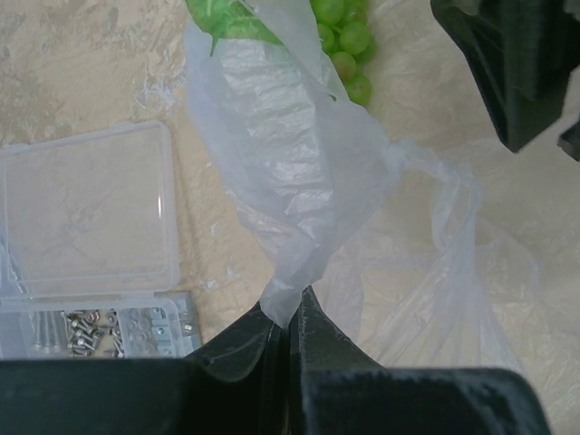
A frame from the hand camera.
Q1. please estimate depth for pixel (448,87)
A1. Maybe 9.8 inches.

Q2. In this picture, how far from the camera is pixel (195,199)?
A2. 12.7 inches or so.

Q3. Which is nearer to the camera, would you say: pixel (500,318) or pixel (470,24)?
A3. Pixel (470,24) sits closer.

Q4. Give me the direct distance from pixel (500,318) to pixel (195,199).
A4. The distance is about 9.7 inches.

